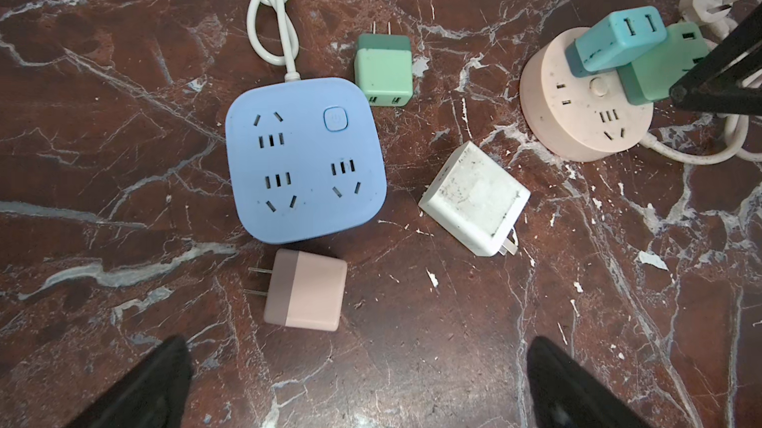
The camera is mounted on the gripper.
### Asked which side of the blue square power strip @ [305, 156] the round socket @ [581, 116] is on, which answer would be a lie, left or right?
Left

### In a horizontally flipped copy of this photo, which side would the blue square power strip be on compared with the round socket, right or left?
Right

